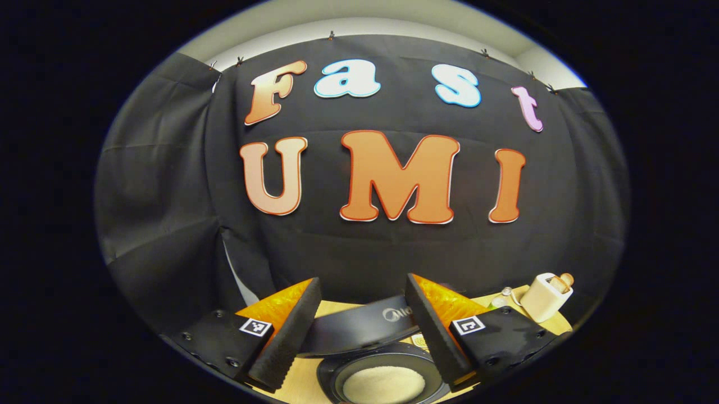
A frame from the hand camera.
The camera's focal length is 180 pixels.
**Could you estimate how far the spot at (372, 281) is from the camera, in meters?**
0.626

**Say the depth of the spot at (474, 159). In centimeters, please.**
49.1

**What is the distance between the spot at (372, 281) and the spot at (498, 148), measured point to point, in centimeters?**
73.7

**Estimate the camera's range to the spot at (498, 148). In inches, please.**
18.6

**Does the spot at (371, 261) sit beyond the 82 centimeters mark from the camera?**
no

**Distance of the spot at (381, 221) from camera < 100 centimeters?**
yes

